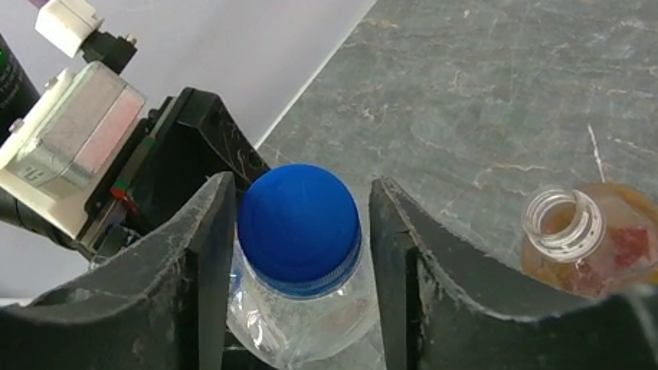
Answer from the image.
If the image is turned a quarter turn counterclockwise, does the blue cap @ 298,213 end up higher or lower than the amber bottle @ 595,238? Lower
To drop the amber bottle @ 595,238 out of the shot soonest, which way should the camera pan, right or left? Left
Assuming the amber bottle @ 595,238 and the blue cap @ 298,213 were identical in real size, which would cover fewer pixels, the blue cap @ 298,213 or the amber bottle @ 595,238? The amber bottle
